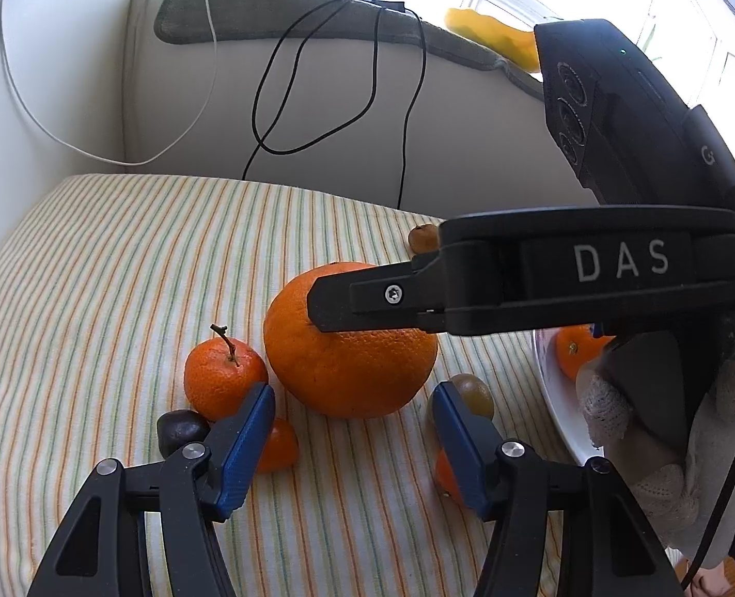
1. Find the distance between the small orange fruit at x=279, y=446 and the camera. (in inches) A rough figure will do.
Roughly 4 inches from the viewpoint.
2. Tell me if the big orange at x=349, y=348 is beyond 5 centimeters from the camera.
Yes.
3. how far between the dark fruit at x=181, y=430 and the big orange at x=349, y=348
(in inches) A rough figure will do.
About 3 inches.
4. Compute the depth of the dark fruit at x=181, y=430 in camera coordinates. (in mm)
Roughly 98 millimeters.
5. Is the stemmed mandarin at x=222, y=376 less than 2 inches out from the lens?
No.
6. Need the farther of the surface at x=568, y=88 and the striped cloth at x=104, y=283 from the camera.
That would be the striped cloth at x=104, y=283.
